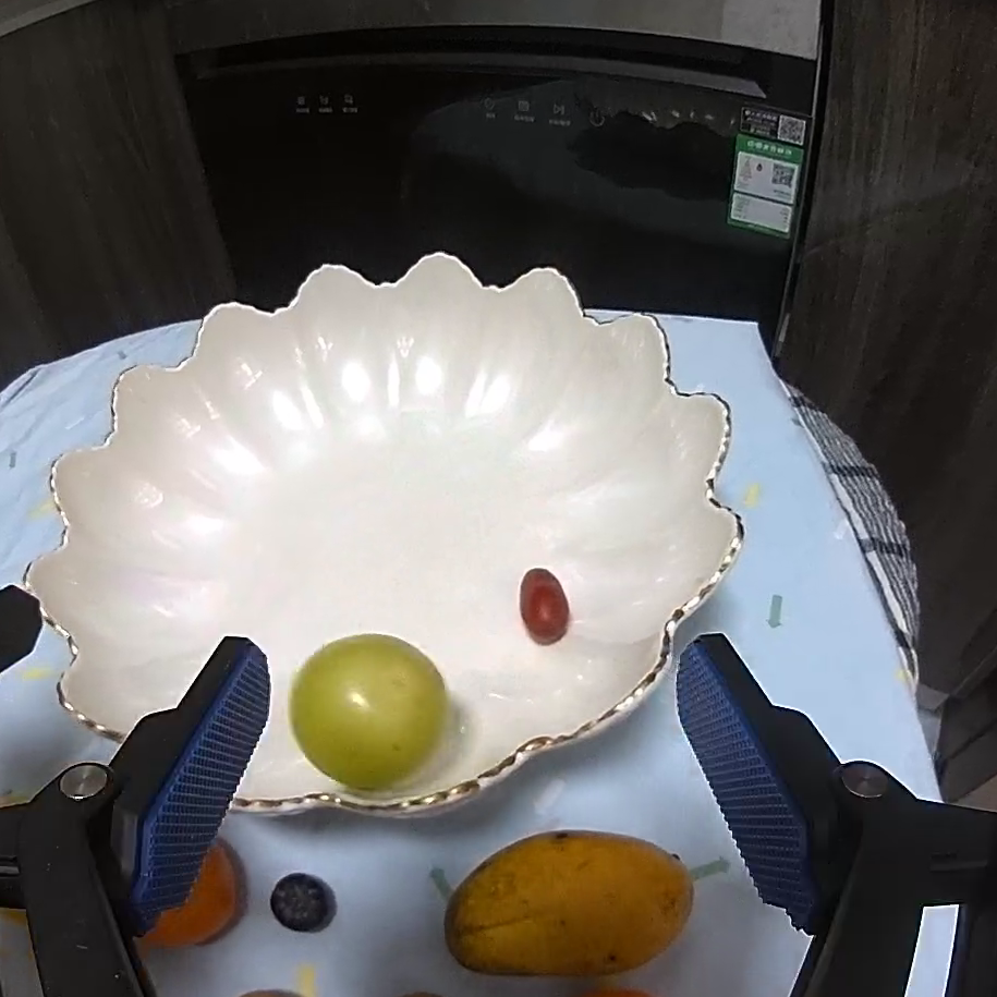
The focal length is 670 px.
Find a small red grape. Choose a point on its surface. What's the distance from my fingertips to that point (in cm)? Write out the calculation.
Where the fingertips would meet: pixel (477, 650), depth ≈ 12.9 cm
Small red grape: pixel (544, 600), depth ≈ 25.3 cm
Ahead = object depth - fingertip depth = 25.3 - 12.9 = 12.4 cm
Right of the fingertips ≈ 2.6 cm
Down from the fingertips ≈ 1.5 cm
Distance = √(ahead² + right² + down²) = √(12.4² + 2.6² + 1.5²) = 12.8 cm
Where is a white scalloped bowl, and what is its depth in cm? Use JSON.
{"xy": [362, 458], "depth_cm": 34.0}
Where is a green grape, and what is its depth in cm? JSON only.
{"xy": [367, 700], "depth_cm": 18.3}
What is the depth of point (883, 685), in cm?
22.1
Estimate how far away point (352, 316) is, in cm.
35.4
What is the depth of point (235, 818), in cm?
21.8
